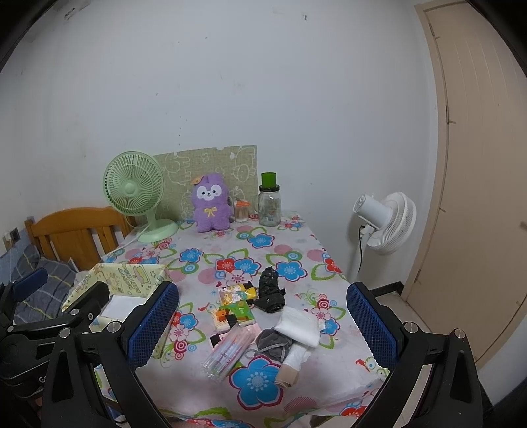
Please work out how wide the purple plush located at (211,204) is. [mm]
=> 127 mm
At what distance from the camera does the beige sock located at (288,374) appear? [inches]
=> 9.0 in
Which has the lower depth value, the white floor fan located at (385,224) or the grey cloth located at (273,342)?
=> the grey cloth
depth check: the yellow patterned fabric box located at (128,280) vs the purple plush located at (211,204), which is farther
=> the purple plush
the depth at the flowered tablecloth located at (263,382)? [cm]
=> 23.3 cm
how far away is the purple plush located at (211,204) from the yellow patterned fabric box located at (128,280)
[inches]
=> 15.7 in
